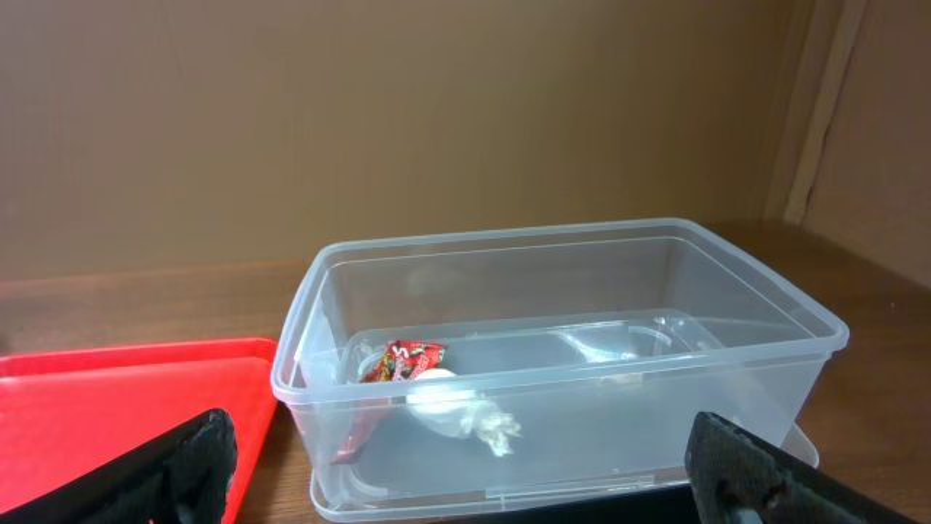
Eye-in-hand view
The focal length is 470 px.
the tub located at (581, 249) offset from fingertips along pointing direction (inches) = 11.6
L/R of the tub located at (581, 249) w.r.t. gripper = right
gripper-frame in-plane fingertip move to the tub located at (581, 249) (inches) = right by 3.9 and down by 3.4
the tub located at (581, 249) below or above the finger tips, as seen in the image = above
